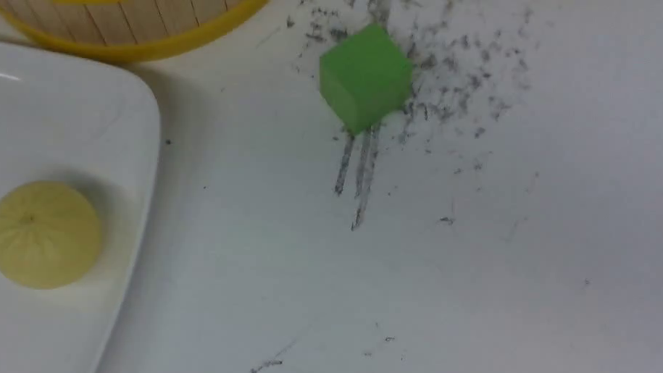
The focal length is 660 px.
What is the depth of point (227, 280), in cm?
34.1
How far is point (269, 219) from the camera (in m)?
0.349
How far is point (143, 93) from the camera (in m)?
0.346
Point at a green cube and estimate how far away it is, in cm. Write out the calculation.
Pixel: (364, 66)
Edges: (328, 103), (402, 53)
Size in pixels = √((402 - 328)² + (103 - 53)²) = 89 px
Real size ≈ 4.6 cm
Depth = focal length × real size / size in pixels = 660 × 4.6 / 89 = 34.1 cm
